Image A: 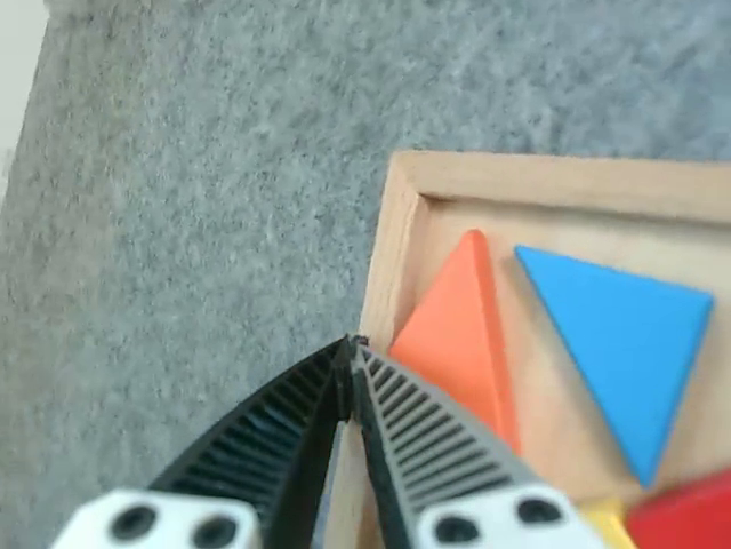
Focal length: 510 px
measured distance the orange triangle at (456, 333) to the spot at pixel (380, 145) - 0.055 metres.
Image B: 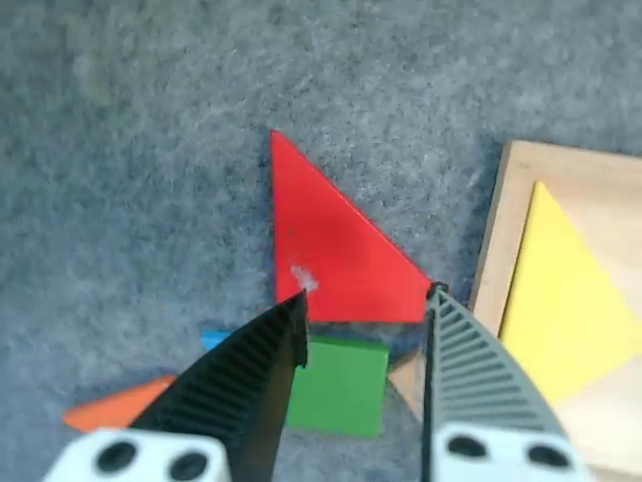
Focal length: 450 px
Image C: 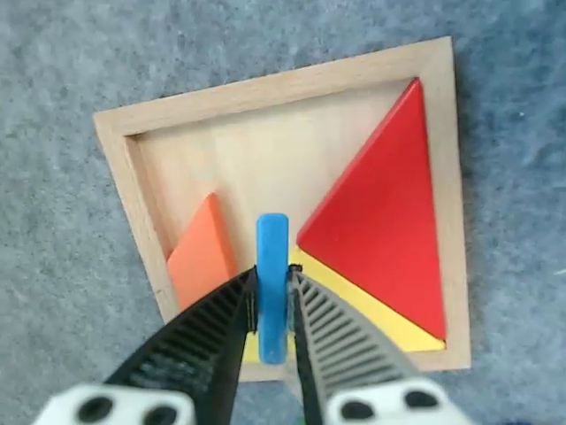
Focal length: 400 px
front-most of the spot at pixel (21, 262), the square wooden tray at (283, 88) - The square wooden tray at (283, 88).
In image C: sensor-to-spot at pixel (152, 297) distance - 0.176 metres.
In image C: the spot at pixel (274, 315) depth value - 0.123 metres.
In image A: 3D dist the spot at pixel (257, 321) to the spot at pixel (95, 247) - 0.107 metres.
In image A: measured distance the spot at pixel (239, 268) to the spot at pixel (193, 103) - 0.066 metres.
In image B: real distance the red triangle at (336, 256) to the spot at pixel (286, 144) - 0.042 metres.
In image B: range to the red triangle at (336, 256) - 0.156 metres.
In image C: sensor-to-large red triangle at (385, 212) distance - 0.136 metres.
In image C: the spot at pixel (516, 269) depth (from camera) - 0.146 metres.
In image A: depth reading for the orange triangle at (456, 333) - 0.107 metres.
